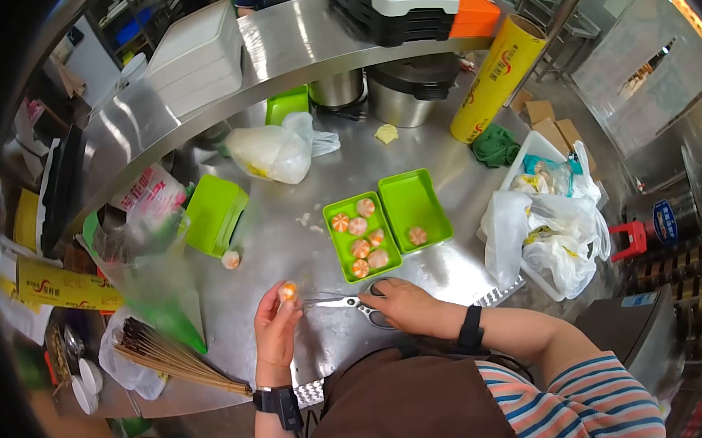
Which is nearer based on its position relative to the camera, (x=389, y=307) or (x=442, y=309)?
(x=442, y=309)

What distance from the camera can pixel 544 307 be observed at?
1.153m

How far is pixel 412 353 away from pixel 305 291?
10.36 inches

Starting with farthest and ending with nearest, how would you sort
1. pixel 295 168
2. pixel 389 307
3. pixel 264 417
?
pixel 295 168 > pixel 389 307 > pixel 264 417

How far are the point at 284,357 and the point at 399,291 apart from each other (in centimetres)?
22.4

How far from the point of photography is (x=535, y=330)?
25.6 centimetres

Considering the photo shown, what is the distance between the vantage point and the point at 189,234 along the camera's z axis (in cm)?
48.1

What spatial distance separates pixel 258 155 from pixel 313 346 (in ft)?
1.378

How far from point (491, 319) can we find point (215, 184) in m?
0.574

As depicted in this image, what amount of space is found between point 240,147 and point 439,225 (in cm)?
45.9

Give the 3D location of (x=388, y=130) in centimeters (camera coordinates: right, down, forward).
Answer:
(9.2, -22.3, 61.0)

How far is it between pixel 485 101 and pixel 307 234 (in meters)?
0.489

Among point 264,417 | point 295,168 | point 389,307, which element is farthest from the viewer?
point 295,168

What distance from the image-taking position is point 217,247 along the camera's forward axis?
1.625 ft

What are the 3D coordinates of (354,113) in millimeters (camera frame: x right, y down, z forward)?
(6, -302, 687)

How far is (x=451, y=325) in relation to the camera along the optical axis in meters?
0.336

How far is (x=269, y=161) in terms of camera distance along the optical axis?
488 mm

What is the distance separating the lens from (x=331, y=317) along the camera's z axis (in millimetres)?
492

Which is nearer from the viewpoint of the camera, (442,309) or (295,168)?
(442,309)

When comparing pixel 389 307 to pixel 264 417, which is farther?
pixel 389 307

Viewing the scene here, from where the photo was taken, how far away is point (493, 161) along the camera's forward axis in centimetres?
57.2

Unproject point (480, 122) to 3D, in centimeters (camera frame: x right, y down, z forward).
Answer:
(30.1, -23.6, 52.1)

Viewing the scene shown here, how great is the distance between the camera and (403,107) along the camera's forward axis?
593 mm
